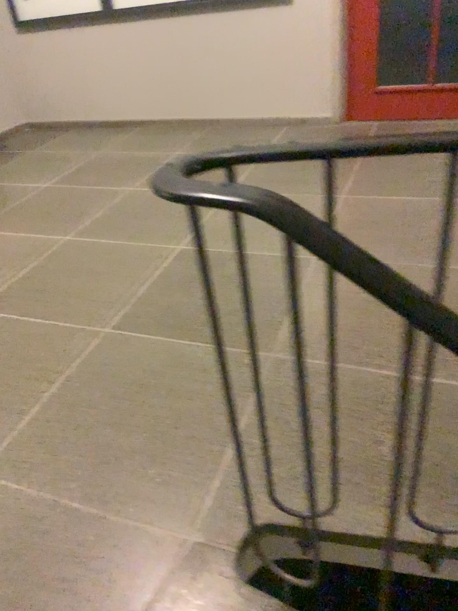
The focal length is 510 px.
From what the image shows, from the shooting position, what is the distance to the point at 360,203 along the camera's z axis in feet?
8.76

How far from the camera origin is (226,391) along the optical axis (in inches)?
53.3

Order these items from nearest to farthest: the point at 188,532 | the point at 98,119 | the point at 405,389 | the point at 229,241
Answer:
1. the point at 188,532
2. the point at 405,389
3. the point at 229,241
4. the point at 98,119

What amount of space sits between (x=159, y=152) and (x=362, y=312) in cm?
247

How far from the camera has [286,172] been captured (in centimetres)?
313

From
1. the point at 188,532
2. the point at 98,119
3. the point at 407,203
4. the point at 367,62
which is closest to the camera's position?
the point at 188,532

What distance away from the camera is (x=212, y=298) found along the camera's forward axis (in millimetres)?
1811

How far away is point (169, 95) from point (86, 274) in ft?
8.14

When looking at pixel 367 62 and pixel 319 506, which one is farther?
pixel 367 62

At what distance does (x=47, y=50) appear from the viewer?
4387 mm

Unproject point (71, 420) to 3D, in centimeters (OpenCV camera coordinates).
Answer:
(-49, 38, 158)

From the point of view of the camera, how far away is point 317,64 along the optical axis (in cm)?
372

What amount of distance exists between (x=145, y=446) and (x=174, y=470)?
13 centimetres

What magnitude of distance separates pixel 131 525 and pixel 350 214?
1.85m

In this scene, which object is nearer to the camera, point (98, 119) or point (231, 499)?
point (231, 499)

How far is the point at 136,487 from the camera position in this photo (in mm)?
1346

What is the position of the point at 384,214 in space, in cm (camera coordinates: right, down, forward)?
(78, -42, 251)

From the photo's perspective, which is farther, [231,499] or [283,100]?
[283,100]

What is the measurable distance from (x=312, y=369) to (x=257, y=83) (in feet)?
9.83

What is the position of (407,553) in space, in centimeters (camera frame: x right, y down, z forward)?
(43, 61, 120)

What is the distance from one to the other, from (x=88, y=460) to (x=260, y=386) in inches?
21.8

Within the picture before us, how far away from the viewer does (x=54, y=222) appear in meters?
2.93

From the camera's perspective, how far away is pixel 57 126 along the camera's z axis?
478 centimetres
